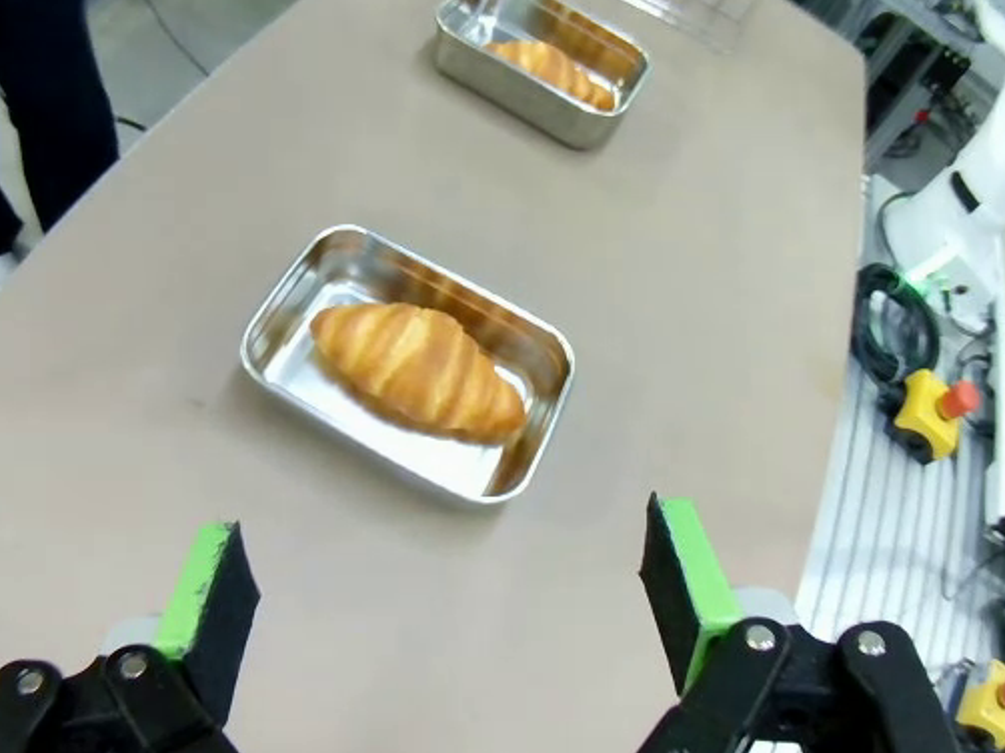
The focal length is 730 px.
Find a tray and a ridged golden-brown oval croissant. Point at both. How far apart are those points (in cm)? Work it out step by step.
Tray: pixel (347, 265), depth ≈ 48.4 cm
Ridged golden-brown oval croissant: pixel (415, 365), depth ≈ 43.5 cm
Gap in the image plane ≈ 7.9 cm
Depth gap = 48.4 - 43.5 = 4.9 cm
Distance = √(gap in the image plane² + depth gap²) = √(7.9² + 4.9²) = 9.3 cm
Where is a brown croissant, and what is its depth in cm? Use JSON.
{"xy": [539, 59], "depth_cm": 61.4}
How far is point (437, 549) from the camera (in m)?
0.426
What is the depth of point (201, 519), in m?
0.404
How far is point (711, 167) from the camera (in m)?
0.654
